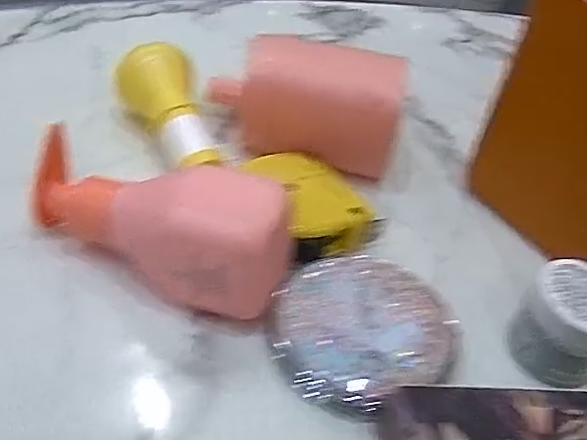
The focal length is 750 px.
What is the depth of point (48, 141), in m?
0.283
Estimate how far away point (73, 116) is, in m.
0.360
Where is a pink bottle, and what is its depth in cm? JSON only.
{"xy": [204, 233], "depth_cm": 25.4}
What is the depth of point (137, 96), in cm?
33.7
